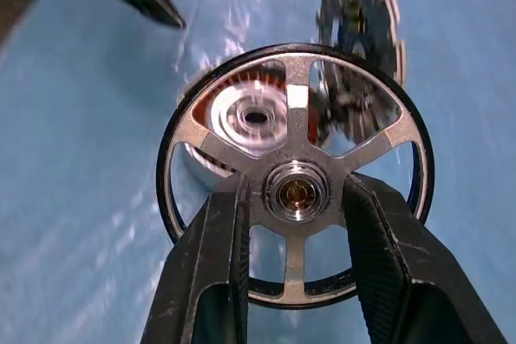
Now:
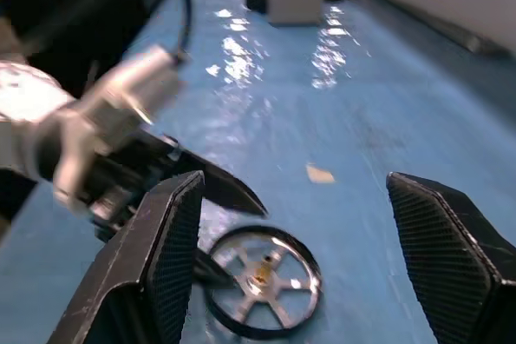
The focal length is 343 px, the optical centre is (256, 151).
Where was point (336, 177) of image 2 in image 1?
out of view
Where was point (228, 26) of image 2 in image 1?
out of view
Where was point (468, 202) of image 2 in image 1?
on the gripper
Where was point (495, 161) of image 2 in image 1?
out of view
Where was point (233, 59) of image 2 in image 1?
out of view
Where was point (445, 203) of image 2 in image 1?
on the gripper
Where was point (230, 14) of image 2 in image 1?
out of view
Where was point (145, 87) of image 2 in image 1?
out of view
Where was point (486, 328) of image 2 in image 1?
on the gripper
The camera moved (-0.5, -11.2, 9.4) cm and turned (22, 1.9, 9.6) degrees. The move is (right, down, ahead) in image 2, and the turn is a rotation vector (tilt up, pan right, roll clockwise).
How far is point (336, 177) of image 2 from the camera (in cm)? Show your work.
In image 1: out of view, so can't triangulate
Depth: about 35.8 cm
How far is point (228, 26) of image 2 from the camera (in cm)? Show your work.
In image 1: out of view, so can't triangulate
Depth: about 77.1 cm
